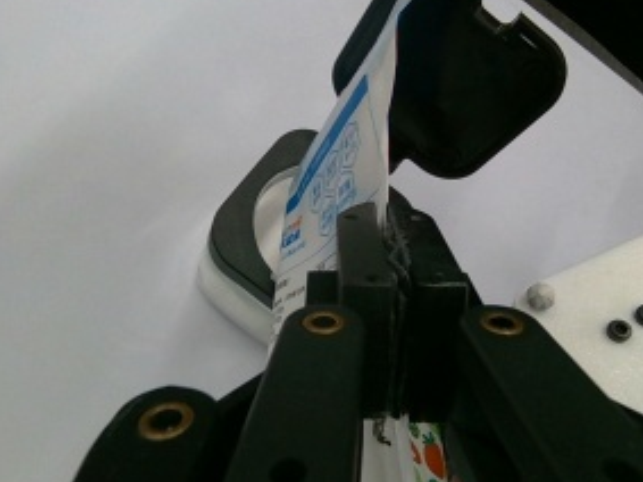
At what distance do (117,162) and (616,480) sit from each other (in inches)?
10.45

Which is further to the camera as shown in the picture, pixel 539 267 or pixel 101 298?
pixel 539 267

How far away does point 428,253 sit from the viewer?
94 mm

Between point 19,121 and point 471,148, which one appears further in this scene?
point 19,121

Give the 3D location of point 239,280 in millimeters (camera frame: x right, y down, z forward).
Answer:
(-31, 15, 191)

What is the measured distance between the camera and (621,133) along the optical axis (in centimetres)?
40.4

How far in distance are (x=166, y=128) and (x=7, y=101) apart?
80 millimetres

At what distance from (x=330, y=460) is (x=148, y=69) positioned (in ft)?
0.94

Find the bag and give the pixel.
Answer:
(339, 180)

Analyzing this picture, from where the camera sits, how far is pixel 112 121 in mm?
271

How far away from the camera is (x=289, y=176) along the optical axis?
0.21 meters

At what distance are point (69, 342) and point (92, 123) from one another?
11.7 cm

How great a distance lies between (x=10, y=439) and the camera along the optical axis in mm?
212

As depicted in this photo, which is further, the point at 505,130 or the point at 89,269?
the point at 89,269

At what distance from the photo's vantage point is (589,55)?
42.3 centimetres

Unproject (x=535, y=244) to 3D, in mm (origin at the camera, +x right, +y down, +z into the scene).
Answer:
(148, 2, 337)

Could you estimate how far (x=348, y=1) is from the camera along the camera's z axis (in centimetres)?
35.4

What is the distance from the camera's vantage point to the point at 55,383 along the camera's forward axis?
0.734ft

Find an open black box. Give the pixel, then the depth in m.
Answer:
[241, 239], 0.188 m
